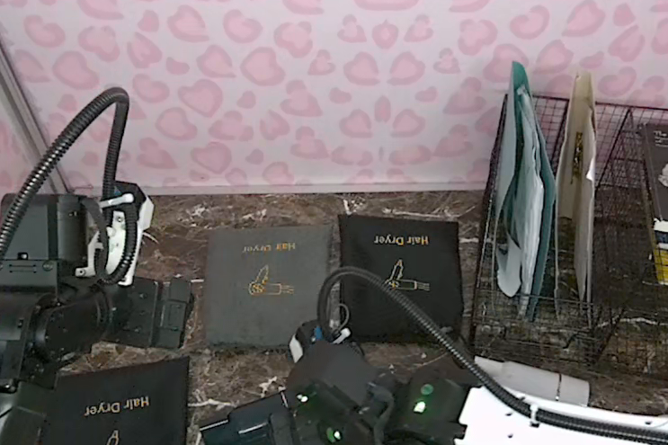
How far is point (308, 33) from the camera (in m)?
1.042
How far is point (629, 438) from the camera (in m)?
0.480
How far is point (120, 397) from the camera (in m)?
0.956
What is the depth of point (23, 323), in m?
0.438
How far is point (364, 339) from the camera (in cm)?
102.5
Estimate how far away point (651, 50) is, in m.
1.062
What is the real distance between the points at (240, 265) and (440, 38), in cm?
48.7
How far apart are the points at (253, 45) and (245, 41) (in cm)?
1.4
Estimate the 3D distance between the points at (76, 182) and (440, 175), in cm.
68.8
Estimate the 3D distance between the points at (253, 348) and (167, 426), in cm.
16.8
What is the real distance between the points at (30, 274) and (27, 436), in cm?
11.9
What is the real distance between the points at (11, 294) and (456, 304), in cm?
70.3
